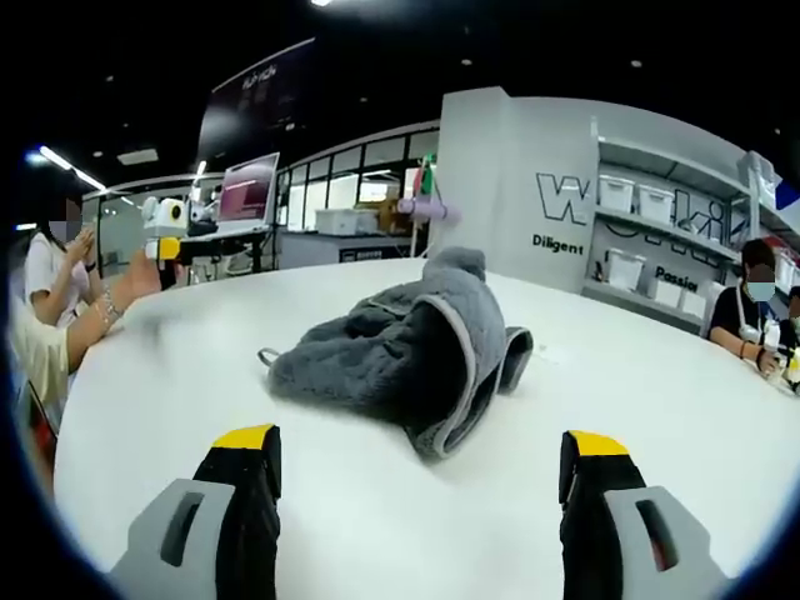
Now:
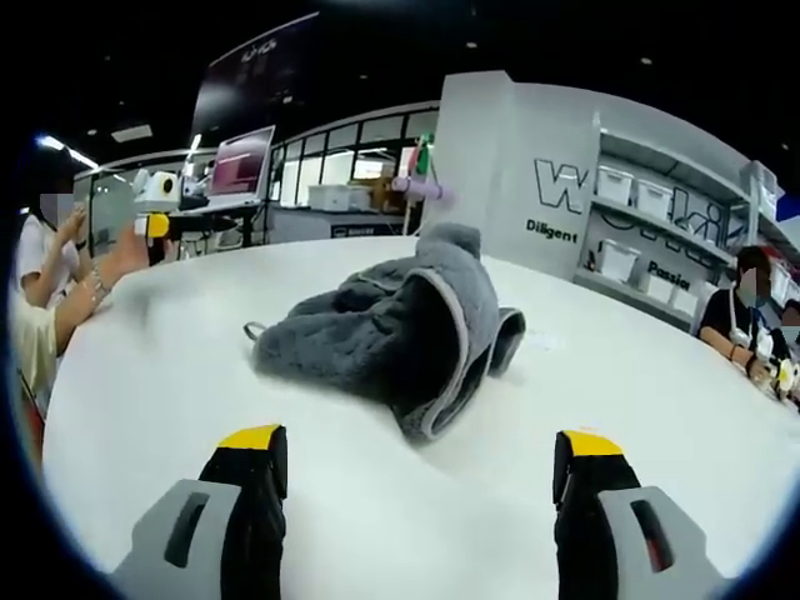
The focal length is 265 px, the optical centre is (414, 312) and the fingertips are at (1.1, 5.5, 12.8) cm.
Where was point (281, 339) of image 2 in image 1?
[295, 364]
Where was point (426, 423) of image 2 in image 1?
[438, 442]
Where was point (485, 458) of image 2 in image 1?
[495, 473]
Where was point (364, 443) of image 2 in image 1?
[377, 462]
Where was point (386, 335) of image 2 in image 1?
[397, 359]
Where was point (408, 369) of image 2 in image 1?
[419, 391]
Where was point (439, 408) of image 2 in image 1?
[450, 428]
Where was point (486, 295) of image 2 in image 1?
[492, 317]
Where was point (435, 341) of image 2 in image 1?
[444, 364]
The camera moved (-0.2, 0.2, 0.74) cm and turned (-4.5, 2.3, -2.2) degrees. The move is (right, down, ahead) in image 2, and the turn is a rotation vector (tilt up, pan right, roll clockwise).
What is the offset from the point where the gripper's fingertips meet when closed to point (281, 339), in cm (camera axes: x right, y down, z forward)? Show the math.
Same point in image 1: (295, 364)
Lens distortion: small
Without the rotation = (295, 364) rotated by (4.5, -2.3, 2.2) degrees = (282, 339)
Shift in x = 282 - 281 = 1 px, too small to triangulate
Depth by eye ≈ 19.6 cm
Right of the camera ≈ -10.8 cm
Down from the camera ≈ 2.2 cm
From the fingertips = (right, down, depth) - fingertips = (-10.8, 2.2, 19.6) - (1.1, 5.5, 12.8) = (-11.9, -3.3, 6.8) cm
Between the fingers? no
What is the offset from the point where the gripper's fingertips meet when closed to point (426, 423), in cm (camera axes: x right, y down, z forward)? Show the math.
Same point in image 1: (438, 442)
Lens distortion: small
Without the rotation = (438, 442) rotated by (4.5, -2.3, 2.2) degrees = (422, 417)
Shift in y = 417 - 423 = -6 px, too small to triangulate
Depth by eye ≈ 15.5 cm
Right of the camera ≈ 0.8 cm
Down from the camera ≈ 6.9 cm
From the fingertips = (right, down, depth) - fingertips = (0.8, 6.9, 15.5) - (1.1, 5.5, 12.8) = (-0.3, 1.4, 2.7) cm
Between the fingers? no
